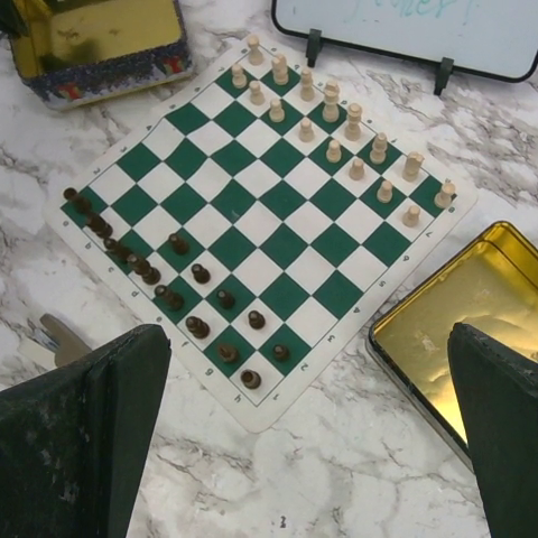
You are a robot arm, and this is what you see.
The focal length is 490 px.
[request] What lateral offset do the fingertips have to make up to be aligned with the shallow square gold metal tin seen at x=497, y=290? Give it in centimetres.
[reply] The left/right gap between the gripper fingers and the shallow square gold metal tin seen at x=497, y=290 measures 17.7 centimetres right.
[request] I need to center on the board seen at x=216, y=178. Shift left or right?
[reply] To reach the board seen at x=216, y=178, the hand has to go left.
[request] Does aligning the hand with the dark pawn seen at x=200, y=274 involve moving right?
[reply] no
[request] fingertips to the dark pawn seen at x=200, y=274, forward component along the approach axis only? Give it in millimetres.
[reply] Counting only the direction the gripper points, the dark pawn seen at x=200, y=274 is ahead of the jaw tips by 223 millimetres.
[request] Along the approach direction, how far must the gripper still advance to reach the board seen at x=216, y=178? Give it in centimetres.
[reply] Only counting the approach direction, the board seen at x=216, y=178 is forward of the fingertip plane by 32.9 centimetres.
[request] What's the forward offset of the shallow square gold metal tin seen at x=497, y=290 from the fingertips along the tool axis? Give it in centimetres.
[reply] Depth-wise, along the approach, the shallow square gold metal tin seen at x=497, y=290 lies in front of the fingers by 21.3 centimetres.
